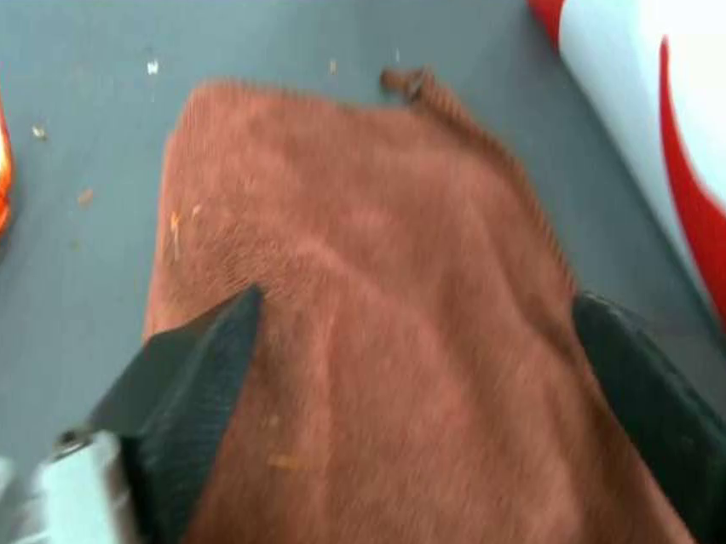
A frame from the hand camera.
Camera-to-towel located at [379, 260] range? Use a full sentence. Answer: The towel located at [379, 260] lies at roughly 14.9 cm from the camera.
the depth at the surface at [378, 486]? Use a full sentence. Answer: From where the picture was taken, the surface at [378, 486] is about 10.9 cm away.
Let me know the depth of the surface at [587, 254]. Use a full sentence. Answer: The z-distance from the camera to the surface at [587, 254] is 15.8 cm.
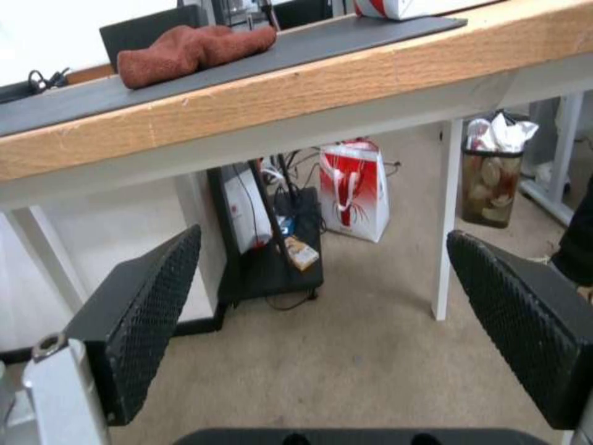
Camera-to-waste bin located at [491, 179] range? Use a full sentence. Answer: The waste bin located at [491, 179] lies at roughly 123.0 cm from the camera.
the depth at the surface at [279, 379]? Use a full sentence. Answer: From where the picture was taken, the surface at [279, 379] is about 96.4 cm away.
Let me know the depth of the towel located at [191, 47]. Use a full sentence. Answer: The z-distance from the camera to the towel located at [191, 47] is 28.1 cm.
